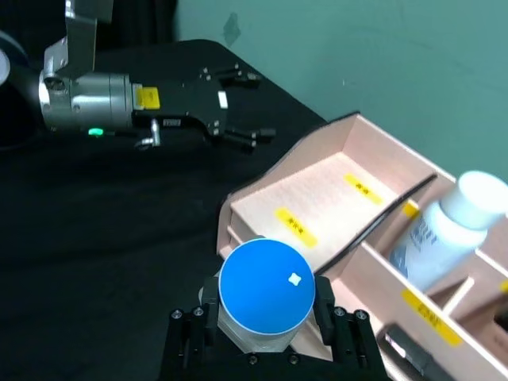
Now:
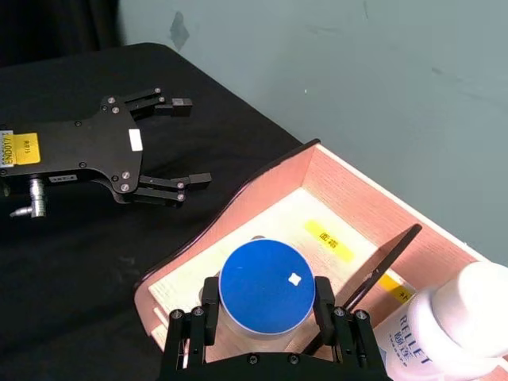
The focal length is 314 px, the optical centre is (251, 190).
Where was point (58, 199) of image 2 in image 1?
[140, 154]
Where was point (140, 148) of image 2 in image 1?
[226, 106]
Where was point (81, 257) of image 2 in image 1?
[162, 196]
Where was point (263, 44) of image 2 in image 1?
[309, 42]
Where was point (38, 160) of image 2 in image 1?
[159, 106]
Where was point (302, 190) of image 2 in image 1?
[342, 154]
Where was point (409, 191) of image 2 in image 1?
hidden
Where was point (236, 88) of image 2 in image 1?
[279, 80]
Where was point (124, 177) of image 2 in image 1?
[215, 124]
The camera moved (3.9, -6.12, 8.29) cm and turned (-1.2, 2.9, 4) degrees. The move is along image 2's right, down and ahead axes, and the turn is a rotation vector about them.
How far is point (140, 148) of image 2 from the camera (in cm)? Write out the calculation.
Same point in image 1: (226, 106)
Lens distortion: small
Without the rotation = (226, 106) rotated by (1.2, -2.9, -4) degrees = (204, 101)
Shift in x = 204 − 140 = 64 px
Pixels from centre = 204 − 251 = -47 px
Depth = (focal length × move right − pixels from centre × move ahead) / shift = (314 × 3.9 − (-47) × 8.29) / 64 = (1224.6 − (-389.63)) / 64 = 1614.23 / 64 = 25.2 cm
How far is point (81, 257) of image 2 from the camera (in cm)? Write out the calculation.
Same point in image 1: (162, 196)
Lens distortion: small
Without the rotation = (162, 196) rotated by (1.2, -2.9, -4) degrees = (145, 196)
Shift in x = 145 − 81 = 64 px
Pixels from centre = 145 − 251 = -106 px
Depth = (focal length × move right − pixels from centre × move ahead) / shift = (314 × 3.9 − (-106) × 8.29) / 64 = (1224.6 − (-878.74)) / 64 = 2103.34 / 64 = 32.9 cm
